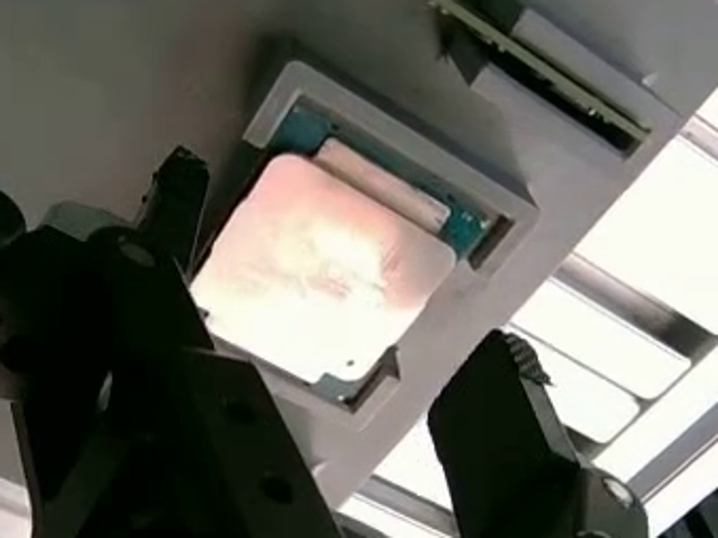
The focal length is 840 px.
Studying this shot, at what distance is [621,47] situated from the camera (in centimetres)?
16.5

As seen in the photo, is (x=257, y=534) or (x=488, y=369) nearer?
(x=257, y=534)

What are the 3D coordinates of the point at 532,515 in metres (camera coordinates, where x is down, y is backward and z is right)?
(0.036, -0.123, 0.025)

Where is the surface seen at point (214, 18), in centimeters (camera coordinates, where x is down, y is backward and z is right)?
(-4.6, -15.7, -2.7)

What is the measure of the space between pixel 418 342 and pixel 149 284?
10.0cm

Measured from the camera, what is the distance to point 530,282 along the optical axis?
0.189 metres

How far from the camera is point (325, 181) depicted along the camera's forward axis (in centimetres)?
15.8

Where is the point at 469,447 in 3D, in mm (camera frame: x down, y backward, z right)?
(30, -140, 18)

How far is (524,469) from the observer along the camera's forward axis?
0.127m

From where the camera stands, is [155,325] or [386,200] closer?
[155,325]

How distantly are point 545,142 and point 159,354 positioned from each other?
0.106 metres

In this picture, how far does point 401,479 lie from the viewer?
227 mm

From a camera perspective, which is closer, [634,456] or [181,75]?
[181,75]

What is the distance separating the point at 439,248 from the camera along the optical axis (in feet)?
0.547

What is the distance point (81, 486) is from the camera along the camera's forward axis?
3.71 inches

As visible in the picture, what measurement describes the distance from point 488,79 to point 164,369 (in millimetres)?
79

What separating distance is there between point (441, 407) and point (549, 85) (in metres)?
0.058

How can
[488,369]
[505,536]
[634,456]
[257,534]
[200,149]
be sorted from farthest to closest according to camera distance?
[634,456], [200,149], [488,369], [505,536], [257,534]

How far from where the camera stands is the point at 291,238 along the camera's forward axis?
0.163 meters

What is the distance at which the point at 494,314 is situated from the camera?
0.633ft

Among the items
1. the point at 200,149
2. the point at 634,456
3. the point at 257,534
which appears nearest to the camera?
the point at 257,534

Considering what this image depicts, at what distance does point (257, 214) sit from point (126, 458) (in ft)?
0.254
